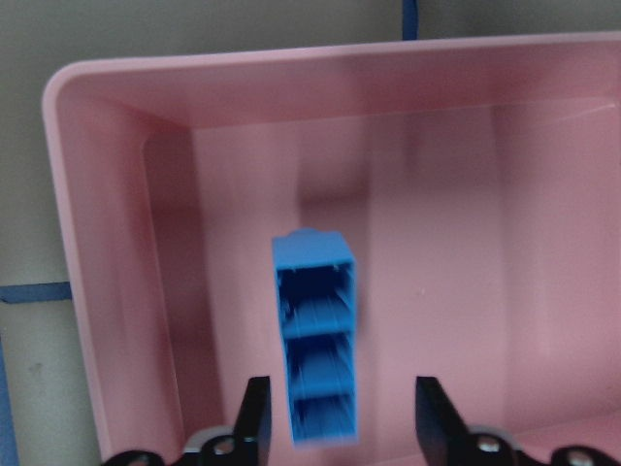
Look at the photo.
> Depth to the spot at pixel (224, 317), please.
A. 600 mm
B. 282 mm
B. 282 mm
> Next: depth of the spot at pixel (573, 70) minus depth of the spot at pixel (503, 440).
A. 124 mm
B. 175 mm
A. 124 mm
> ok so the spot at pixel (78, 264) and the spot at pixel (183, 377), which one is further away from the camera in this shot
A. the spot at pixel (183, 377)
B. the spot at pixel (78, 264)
A. the spot at pixel (183, 377)
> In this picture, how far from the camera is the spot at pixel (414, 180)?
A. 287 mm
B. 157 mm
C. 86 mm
A. 287 mm
